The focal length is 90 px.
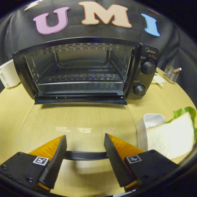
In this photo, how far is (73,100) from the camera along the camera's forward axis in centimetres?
23.6

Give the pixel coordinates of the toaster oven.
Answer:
(84, 71)

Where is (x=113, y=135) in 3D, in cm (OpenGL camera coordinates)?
(3.8, -9.6, -18.6)

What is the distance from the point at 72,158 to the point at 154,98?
35.7 centimetres

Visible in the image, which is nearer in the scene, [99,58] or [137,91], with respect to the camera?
[137,91]

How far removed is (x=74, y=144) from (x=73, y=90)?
16.4 centimetres

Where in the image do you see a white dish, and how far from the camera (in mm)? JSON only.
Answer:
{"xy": [150, 121], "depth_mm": 207}

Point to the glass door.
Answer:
(76, 123)

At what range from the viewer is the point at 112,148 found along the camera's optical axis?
9.8 cm

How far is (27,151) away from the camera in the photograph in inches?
4.75

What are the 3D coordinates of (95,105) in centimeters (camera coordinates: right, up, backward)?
(-0.9, -2.4, -25.4)

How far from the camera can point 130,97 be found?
24.7 cm

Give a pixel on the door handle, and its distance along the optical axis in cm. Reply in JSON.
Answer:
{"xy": [85, 155], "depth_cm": 13.6}

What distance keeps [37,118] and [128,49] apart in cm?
29.8

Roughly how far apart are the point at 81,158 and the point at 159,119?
204mm

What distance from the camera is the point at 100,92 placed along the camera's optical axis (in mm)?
250

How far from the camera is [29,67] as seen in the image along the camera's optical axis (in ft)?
0.534

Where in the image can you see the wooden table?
[2,128]

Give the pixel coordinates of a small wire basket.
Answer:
(171, 73)

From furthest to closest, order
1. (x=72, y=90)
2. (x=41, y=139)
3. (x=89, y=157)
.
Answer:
(x=72, y=90) → (x=41, y=139) → (x=89, y=157)

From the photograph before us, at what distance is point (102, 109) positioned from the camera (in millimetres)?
247

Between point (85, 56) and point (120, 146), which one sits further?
point (85, 56)

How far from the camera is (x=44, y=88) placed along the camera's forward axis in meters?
0.228
